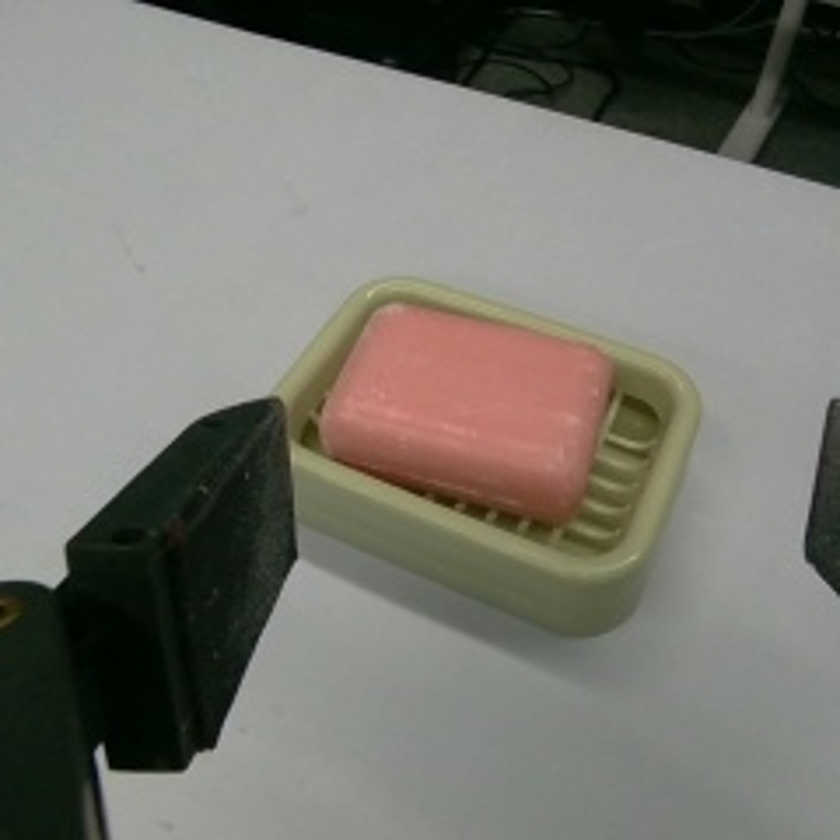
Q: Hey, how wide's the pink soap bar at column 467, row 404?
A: 5.3cm
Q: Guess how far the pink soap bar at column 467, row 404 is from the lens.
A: 21.2cm
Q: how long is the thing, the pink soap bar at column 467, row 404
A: 7.5cm
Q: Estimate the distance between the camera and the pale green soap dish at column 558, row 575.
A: 19.7cm
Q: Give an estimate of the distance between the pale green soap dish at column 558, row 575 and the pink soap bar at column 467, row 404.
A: 5.3cm
